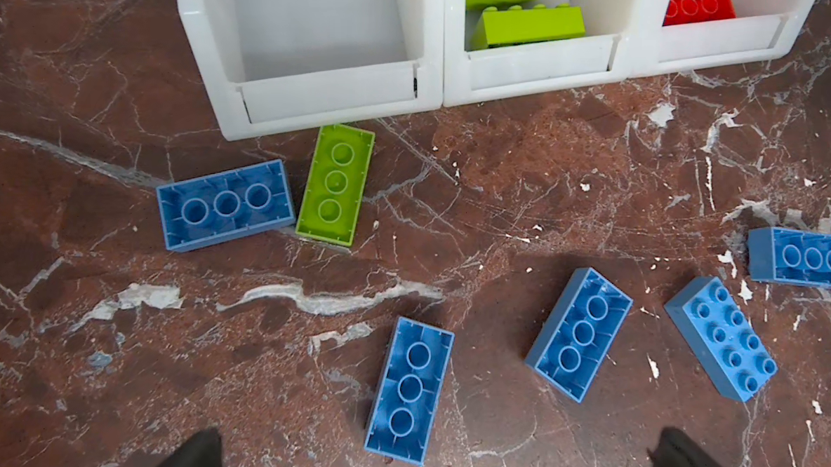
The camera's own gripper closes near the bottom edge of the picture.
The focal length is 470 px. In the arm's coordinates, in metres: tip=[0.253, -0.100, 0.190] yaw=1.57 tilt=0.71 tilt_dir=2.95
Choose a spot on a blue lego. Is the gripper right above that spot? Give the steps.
Blue lego: pixel (418, 351)
Spot straight below the gripper: (383, 366)
Offset right in the image: about 0.019 m
Offset up in the image: about 0.006 m
Image right, in the arm's axes = (cos(yaw), sin(yaw)) = (cos(1.57), sin(1.57)) = (0.001, 1.000)
Image up, in the arm's axes = (-sin(yaw), cos(yaw)) = (-1.000, 0.001)
Move = offset right * image right + offset up * image up = 0.019 * (0.001, 1.000) + 0.006 * (-1.000, 0.001) = (-0.006, 0.019) m
Goal = tip + move = (0.253, -0.100) + (-0.006, 0.019) = (0.247, -0.081) m
Distance to move = sqrt((-0.006)^2 + 0.019^2) = 0.01992 m
Lined up (within 0.02 m)? 0.01992 < 0.02, so yes
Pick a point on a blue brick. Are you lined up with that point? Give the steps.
Blue brick: pixel (591, 310)
Spot straight below the gripper: (383, 366)
Offset right in the image: about 0.123 m
Offset up in the image: about 0.026 m
Image right, in the arm's axes = (cos(yaw), sin(yaw)) = (cos(1.57), sin(1.57)) = (0.001, 1.000)
Image up, in the arm's axes = (-sin(yaw), cos(yaw)) = (-1.000, 0.001)
Move = offset right * image right + offset up * image up = 0.123 * (0.001, 1.000) + 0.026 * (-1.000, 0.001) = (-0.026, 0.123) m
Goal = tip + move = (0.253, -0.100) + (-0.026, 0.123) = (0.227, 0.023) m
Distance to move = sqrt((-0.026)^2 + 0.123^2) = 0.126 m
Lined up (within 0.02 m)? 0.126 >= 0.02, so no
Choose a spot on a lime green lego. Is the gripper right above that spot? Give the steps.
Lime green lego: pixel (329, 214)
Spot straight below the gripper: (383, 366)
Offset right in the image: about -0.031 m
Offset up in the image: about 0.077 m
Image right, in the arm's axes = (cos(yaw), sin(yaw)) = (cos(1.57), sin(1.57)) = (0.001, 1.000)
Image up, in the arm's axes = (-sin(yaw), cos(yaw)) = (-1.000, 0.001)
Move = offset right * image right + offset up * image up = -0.031 * (0.001, 1.000) + 0.077 * (-1.000, 0.001) = (-0.077, -0.031) m
Goal = tip + move = (0.253, -0.100) + (-0.077, -0.031) = (0.176, -0.131) m
Distance to move = sqrt((-0.077)^2 + (-0.031)^2) = 0.083 m
Lined up (within 0.02 m)? 0.083 >= 0.02, so no
